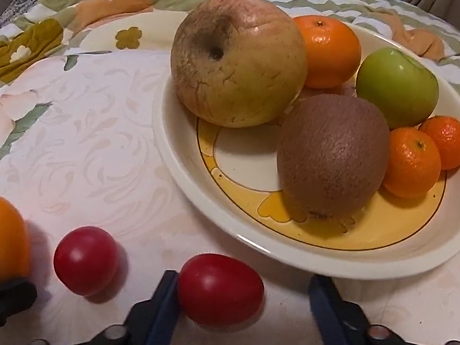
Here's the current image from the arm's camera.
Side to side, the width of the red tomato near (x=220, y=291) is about 3.4 centimeters.
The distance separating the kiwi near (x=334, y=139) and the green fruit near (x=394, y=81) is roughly 6.5 centimeters.
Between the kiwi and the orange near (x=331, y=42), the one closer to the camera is the kiwi.
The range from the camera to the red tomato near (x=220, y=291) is 9.9 centimeters.
